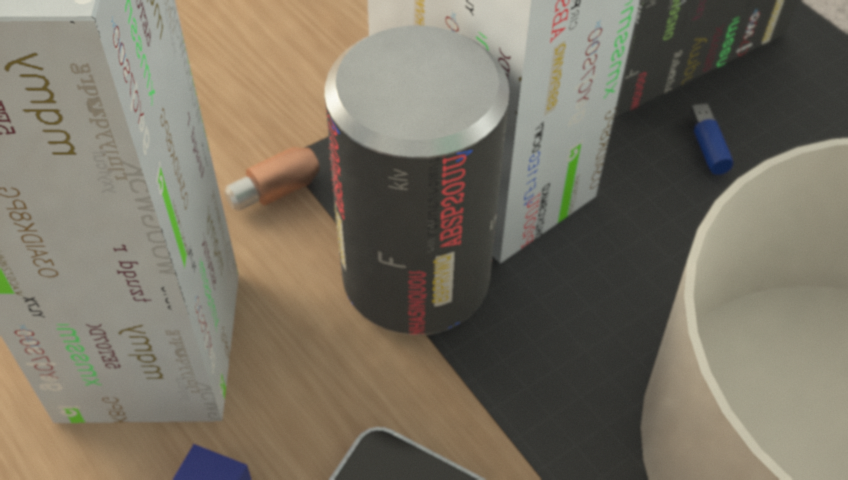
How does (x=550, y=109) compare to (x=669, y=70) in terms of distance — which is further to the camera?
(x=669, y=70)

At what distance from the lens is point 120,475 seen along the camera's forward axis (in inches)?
15.83

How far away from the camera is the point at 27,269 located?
1.083 feet

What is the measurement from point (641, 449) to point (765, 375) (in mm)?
64

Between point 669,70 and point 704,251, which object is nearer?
point 704,251

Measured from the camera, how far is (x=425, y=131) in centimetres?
34.7

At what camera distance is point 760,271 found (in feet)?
1.44

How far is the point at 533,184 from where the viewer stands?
43.5cm

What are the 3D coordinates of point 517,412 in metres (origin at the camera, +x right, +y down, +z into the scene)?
(0.038, 0.071, 0.419)

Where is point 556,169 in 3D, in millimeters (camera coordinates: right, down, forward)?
(57, -30, 441)

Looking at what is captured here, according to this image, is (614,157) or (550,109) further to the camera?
(614,157)

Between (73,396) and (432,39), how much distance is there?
0.640 ft

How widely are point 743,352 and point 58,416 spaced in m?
0.28

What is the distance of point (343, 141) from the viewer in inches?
14.08

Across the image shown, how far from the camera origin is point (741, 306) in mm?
447

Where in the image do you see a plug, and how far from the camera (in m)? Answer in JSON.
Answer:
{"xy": [711, 140], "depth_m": 0.497}

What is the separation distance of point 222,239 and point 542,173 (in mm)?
137

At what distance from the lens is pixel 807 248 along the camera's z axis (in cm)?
43.2
